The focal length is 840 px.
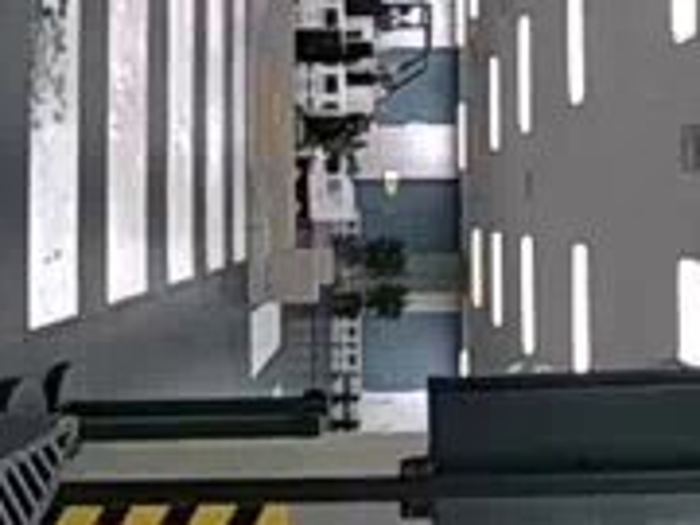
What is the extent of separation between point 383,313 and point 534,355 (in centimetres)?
315.5

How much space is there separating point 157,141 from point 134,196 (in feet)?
1.51

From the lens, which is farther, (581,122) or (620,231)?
(581,122)

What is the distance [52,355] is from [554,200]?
5.40 meters

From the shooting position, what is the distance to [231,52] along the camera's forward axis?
572.3cm

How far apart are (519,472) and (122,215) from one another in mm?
2253

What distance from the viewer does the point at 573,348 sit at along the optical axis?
6.76 metres

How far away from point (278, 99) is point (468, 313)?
198.86 inches

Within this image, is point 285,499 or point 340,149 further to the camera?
point 340,149

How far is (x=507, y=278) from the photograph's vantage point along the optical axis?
9594 mm

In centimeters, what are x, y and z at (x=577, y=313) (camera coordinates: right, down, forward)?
(179.8, 39.1, 663.7)

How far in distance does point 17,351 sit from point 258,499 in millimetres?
1121

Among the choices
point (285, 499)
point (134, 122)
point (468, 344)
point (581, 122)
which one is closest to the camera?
point (285, 499)

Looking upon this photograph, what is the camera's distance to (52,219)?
272.6 cm

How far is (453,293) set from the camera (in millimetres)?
11088

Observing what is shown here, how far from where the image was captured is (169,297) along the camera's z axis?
4164 millimetres

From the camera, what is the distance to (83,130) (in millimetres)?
2965

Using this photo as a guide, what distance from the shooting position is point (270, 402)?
274.8cm

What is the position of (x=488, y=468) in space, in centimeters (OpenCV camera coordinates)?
(27.8, 40.9, 171.9)

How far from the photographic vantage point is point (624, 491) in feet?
5.44

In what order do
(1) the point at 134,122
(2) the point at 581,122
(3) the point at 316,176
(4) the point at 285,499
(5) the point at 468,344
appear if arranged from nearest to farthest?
1. (4) the point at 285,499
2. (1) the point at 134,122
3. (2) the point at 581,122
4. (3) the point at 316,176
5. (5) the point at 468,344

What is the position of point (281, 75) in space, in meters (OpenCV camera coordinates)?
(-0.564, -1.571, 6.967)

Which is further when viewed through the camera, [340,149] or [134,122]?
[340,149]
